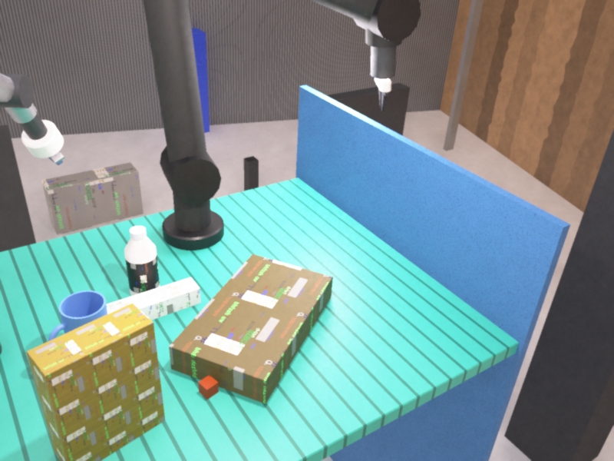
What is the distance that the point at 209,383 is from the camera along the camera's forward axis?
0.938 meters

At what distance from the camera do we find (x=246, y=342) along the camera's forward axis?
979mm

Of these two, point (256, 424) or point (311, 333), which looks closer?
point (256, 424)

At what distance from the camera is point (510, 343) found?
109.0 centimetres

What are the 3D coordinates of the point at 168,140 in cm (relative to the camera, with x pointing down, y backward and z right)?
(-18.8, -119.8, -29.2)

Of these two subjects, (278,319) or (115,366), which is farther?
(278,319)

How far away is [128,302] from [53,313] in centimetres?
15.4

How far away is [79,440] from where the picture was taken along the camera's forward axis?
0.784m

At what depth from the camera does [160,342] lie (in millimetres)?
1045

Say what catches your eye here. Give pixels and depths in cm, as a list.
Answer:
- cube (208, 387): 92.9 cm
- box (252, 327): 101.1 cm
- bottle (141, 262): 109.8 cm

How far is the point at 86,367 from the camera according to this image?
73.8 centimetres

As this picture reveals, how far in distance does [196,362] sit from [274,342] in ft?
0.441

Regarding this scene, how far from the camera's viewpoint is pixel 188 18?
3.547 ft

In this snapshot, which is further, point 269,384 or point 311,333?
point 311,333

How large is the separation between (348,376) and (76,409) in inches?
17.75

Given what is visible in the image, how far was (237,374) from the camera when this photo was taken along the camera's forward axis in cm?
92.6

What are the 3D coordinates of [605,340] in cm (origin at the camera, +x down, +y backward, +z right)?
(31.0, -160.3, 84.3)

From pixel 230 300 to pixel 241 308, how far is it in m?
0.031
